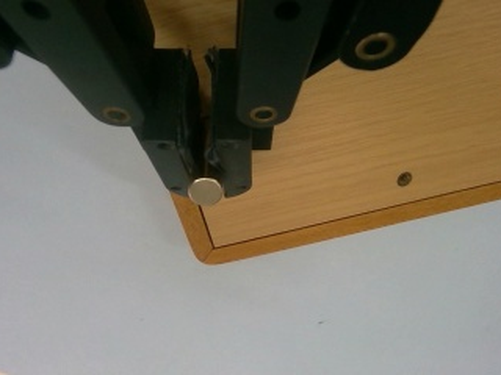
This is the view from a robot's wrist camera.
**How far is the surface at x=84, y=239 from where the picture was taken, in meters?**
Around 0.156 metres.

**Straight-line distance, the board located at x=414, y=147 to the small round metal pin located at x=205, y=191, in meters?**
Around 0.074 metres.

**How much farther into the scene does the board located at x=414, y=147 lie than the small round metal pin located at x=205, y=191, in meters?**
Around 0.025 metres.

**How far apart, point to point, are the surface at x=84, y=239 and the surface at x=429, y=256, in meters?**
Around 0.178 metres.

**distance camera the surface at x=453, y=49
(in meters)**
Around 0.097 metres.

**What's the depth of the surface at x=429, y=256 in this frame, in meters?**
Around 0.186 metres.

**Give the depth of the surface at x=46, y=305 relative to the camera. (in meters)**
Around 0.179 metres.

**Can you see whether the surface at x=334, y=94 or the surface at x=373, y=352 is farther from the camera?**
The surface at x=373, y=352.

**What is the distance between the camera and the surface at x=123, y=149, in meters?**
Around 0.135 metres.

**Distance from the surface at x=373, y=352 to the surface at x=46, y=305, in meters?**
Around 0.202 metres.

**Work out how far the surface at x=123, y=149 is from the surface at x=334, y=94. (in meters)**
Around 0.085 metres.

